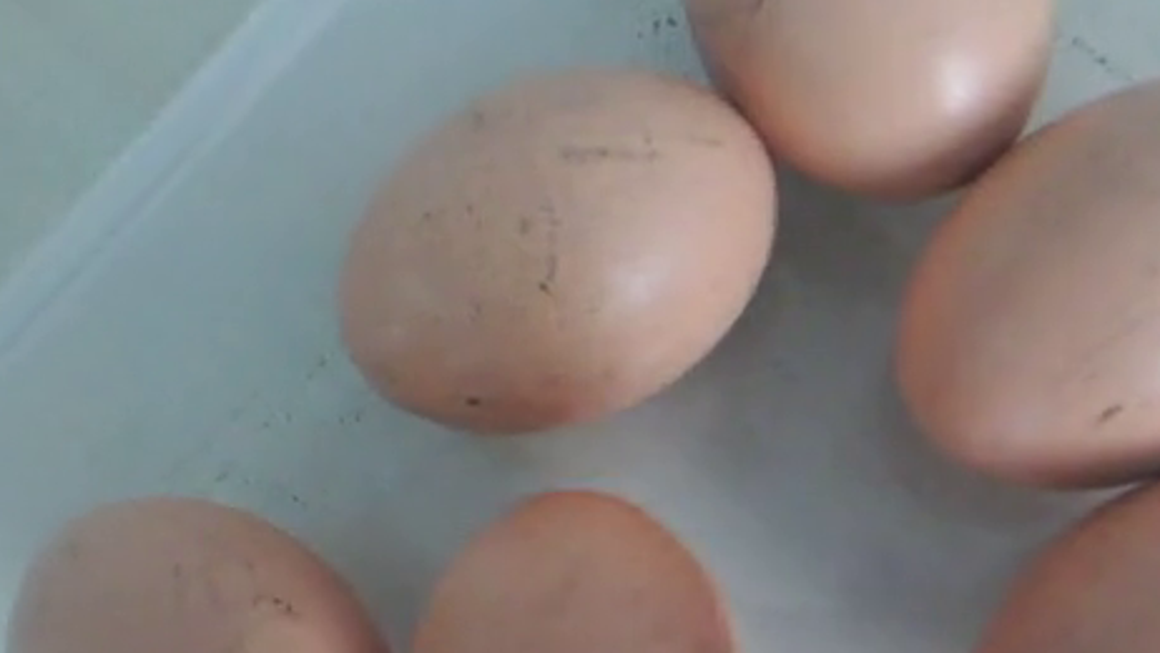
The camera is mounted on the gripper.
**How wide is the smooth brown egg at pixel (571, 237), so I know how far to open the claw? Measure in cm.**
5.0 cm.

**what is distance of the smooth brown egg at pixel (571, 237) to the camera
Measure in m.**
0.139 m.

